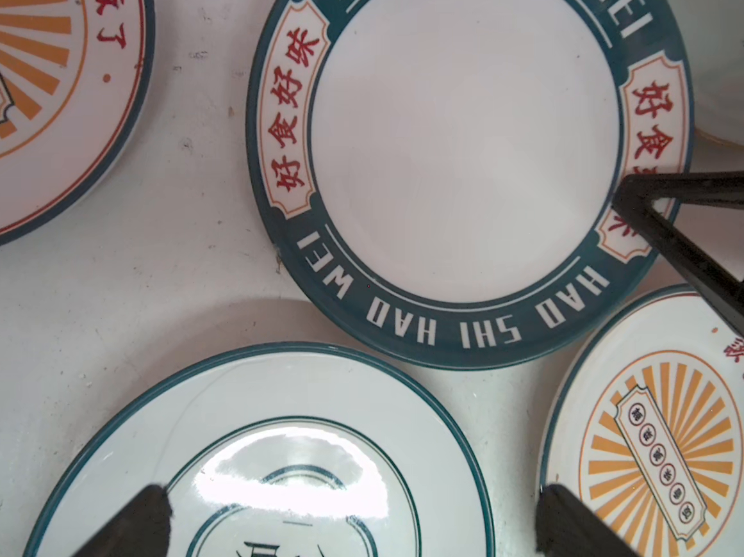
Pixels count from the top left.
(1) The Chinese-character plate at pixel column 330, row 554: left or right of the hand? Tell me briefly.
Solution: Going by the photo, left.
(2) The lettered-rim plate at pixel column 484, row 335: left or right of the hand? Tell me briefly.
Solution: Going by the photo, right.
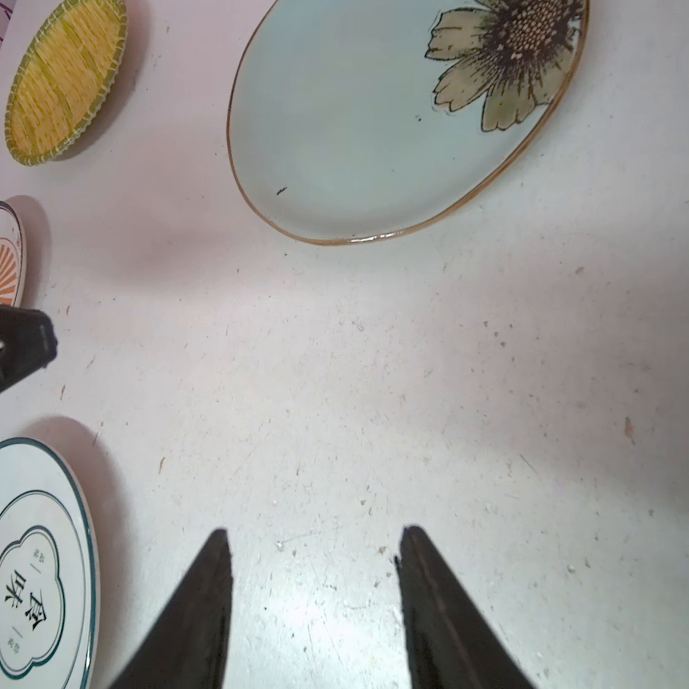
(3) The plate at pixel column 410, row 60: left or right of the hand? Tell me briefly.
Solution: Going by the photo, right.
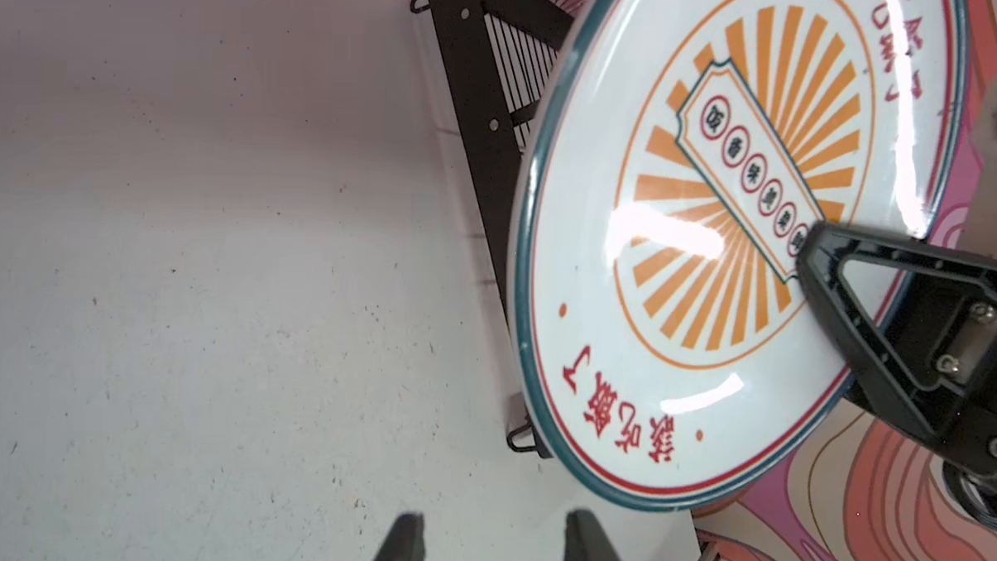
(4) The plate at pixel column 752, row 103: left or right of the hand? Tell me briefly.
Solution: Going by the photo, right.
